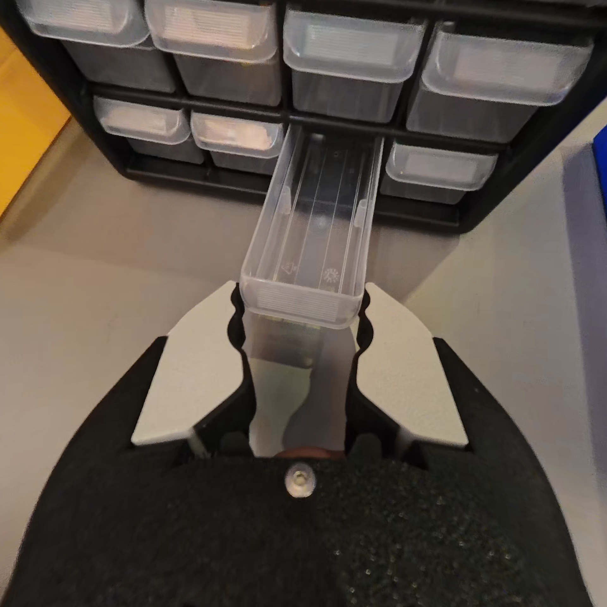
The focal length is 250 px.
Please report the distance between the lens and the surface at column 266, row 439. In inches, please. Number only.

5.6

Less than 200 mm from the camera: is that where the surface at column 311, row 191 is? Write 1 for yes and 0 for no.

1

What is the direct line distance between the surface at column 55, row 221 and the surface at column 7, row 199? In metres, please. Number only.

0.039

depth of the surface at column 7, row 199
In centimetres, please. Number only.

19.2

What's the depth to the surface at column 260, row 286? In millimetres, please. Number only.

114

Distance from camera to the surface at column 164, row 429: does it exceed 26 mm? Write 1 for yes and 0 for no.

1

